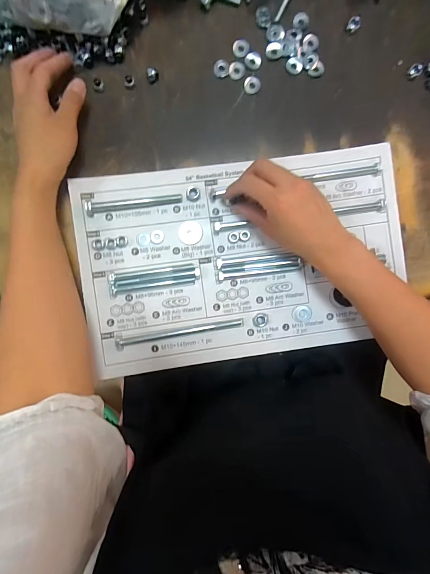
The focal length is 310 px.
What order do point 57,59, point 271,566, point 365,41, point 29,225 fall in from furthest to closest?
point 365,41
point 57,59
point 29,225
point 271,566

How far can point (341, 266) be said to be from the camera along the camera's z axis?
33.7 cm

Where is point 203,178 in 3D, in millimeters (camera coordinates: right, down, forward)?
(-15, -134, 389)

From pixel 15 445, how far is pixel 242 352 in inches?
9.72

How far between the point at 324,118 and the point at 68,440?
0.45 metres

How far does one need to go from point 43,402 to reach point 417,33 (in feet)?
1.99

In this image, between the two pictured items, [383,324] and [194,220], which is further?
[194,220]

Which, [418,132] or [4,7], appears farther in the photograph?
[418,132]

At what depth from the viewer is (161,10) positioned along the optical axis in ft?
1.26

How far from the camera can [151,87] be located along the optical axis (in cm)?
38.8

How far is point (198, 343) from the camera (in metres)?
0.39

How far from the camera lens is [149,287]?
384mm

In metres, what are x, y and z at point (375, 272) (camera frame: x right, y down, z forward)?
(0.170, -0.015, 0.333)

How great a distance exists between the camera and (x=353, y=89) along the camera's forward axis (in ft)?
1.31

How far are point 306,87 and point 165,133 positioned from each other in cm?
18.9

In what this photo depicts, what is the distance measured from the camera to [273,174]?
0.32 meters

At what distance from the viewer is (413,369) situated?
332 mm

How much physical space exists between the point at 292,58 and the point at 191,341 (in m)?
0.38

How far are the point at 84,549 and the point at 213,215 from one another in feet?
1.09

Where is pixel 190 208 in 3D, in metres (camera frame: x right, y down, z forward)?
(-0.031, -0.098, 0.389)

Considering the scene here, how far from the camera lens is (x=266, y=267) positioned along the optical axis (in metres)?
0.39

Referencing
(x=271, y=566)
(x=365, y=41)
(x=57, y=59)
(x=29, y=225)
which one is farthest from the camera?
(x=365, y=41)

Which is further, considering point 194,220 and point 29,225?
point 194,220
